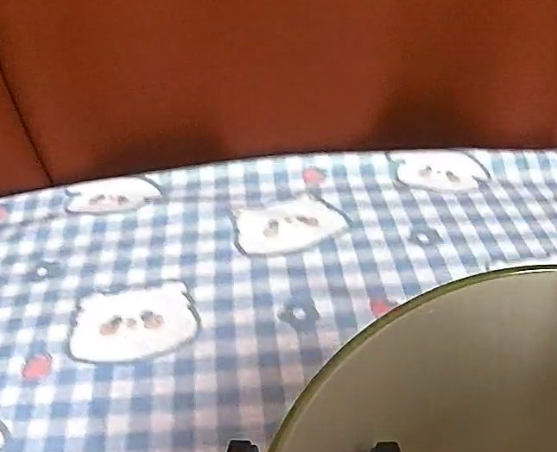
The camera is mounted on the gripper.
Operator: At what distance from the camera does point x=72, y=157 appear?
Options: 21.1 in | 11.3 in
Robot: 21.1 in
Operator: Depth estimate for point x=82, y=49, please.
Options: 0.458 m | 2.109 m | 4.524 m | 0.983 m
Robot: 0.458 m
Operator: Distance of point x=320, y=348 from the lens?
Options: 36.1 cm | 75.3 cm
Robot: 36.1 cm
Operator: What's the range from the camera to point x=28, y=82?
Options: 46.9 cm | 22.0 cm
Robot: 46.9 cm
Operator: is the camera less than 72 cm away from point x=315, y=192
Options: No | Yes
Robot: Yes
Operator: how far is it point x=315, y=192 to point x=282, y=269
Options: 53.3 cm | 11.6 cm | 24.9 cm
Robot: 11.6 cm
